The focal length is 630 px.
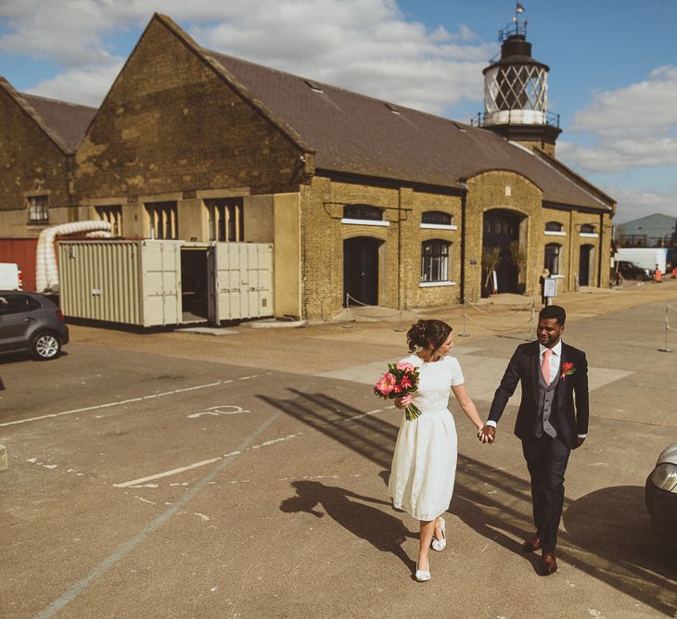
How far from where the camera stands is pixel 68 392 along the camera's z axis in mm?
10578

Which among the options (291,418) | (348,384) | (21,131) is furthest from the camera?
(21,131)

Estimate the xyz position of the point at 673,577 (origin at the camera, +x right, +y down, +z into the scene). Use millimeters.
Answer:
(2412, 1931, 4500)

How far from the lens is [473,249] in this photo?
93.8 feet

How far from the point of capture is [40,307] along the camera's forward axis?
1370 cm

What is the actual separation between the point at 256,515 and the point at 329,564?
1.12 meters

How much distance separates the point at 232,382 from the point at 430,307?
16448 millimetres

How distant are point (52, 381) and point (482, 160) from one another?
26.2 meters

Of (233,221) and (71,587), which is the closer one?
(71,587)

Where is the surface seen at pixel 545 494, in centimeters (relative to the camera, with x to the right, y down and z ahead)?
(152, 135, 458)

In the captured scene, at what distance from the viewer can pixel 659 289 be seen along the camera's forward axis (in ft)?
134

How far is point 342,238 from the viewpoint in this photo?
73.0 ft

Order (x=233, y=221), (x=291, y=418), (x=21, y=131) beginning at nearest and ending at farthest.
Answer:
(x=291, y=418) < (x=233, y=221) < (x=21, y=131)

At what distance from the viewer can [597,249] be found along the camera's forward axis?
4094 centimetres

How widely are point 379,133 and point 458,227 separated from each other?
5.39 meters

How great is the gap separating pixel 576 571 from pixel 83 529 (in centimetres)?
396

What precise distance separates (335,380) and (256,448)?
13.9 ft

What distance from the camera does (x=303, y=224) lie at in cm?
2077

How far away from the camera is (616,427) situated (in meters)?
8.42

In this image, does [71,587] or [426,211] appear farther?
[426,211]

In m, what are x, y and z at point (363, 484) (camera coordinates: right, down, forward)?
(0.25, 1.78, 6.38)

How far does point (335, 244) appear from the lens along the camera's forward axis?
72.0 feet
